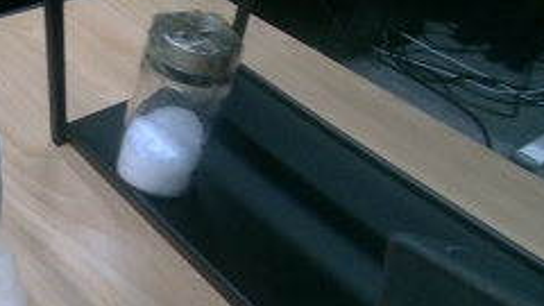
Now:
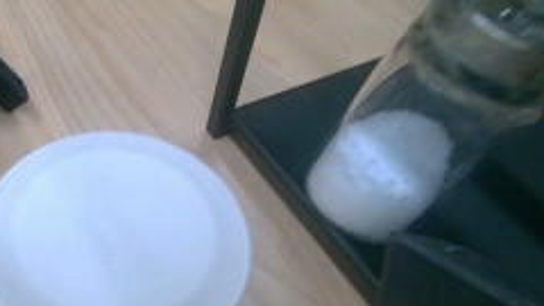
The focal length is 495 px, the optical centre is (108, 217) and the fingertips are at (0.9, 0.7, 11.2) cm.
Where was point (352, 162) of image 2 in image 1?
[137, 141]
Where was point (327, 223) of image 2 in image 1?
[131, 188]
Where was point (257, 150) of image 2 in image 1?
[87, 150]
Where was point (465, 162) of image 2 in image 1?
[207, 131]
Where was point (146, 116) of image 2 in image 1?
[5, 135]
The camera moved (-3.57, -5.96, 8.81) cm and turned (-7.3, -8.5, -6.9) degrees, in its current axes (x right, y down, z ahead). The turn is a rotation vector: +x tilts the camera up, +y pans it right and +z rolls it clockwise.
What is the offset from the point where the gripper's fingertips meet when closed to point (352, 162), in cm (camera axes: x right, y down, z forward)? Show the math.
Match in image 1: (137, 141)
Lens distortion: small
Without the rotation = (137, 141) rotated by (7.3, 8.5, 6.9) degrees = (227, 81)
Parallax in x = 227 − 352 = -125 px
Pixels from centre = 227 − 108 = 119 px
Depth = (focal length × move right − pixels from centre × move ahead) ÷ parallax = (495 × (-3.57) − 119 × 8.81) ÷ (-125) = (-1767.15 − 1048.39) ÷ (-125) = -2815.54 ÷ (-125) = 22.5 cm
Right of the camera = (x − centre x) × depth ÷ focal length = (352 − 108) × 22.5 ÷ 495 = 11.1 cm
Down from the camera = (y − centre y) × depth ÷ focal length = (162 − 217) × 22.5 ÷ 495 = -2.5 cm
Offset = (right, down, depth) − fingertips = (11.1, -2.5, 22.5) − (0.9, 0.7, 11.2) = (10.2, -3.2, 11.3) cm
Between the fingers? no
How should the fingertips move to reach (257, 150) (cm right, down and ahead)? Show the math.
Match in image 1: (87, 150)
Lens distortion: small
Without the rotation = (87, 150) rotated by (7.3, 8.5, 6.9) degrees = (173, 86)
Parallax in x = 173 − 257 = -84 px
Pixels from centre = 173 − 108 = 65 px
Depth = (focal length × move right − pixels from centre × move ahead) ÷ parallax = (495 × (-3.57) − 65 × 8.81) ÷ (-84) = (-1767.15 − 572.65) ÷ (-84) = -2339.8 ÷ (-84) = 27.9 cm
Right of the camera = (x − centre x) × depth ÷ focal length = (257 − 108) × 27.9 ÷ 495 = 8.4 cm
Down from the camera = (y − centre y) × depth ÷ focal length = (150 − 217) × 27.9 ÷ 495 = -3.8 cm
Offset = (right, down, depth) − fingertips = (8.4, -3.8, 27.9) − (0.9, 0.7, 11.2) = (7.5, -4.5, 16.7) cm
Between the fingers? no
